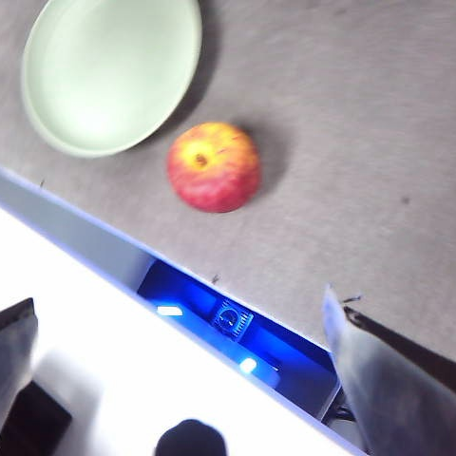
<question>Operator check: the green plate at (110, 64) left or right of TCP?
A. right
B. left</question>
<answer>B.</answer>
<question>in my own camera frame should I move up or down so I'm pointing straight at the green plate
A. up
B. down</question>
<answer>A.</answer>
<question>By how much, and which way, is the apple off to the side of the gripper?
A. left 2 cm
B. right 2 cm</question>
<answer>B.</answer>
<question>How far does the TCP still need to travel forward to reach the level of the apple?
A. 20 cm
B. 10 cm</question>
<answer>A.</answer>
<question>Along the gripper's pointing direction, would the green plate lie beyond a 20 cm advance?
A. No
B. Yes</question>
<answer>B.</answer>
